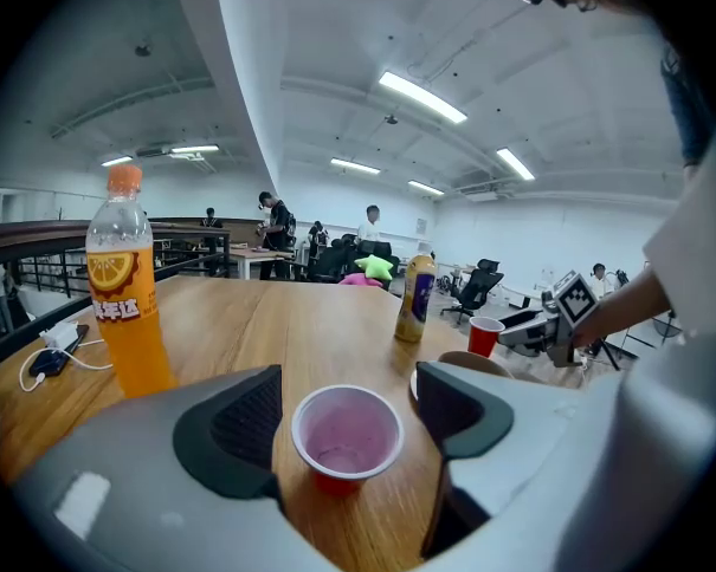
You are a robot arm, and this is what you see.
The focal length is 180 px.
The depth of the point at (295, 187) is 4.75 m.
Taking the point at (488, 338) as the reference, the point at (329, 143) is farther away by 3.33 m.
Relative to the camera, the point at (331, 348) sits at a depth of 0.33 m.
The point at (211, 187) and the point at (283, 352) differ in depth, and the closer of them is the point at (283, 352).
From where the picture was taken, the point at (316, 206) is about 5.13 m away.
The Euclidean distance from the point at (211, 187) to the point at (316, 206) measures 3.30 m.
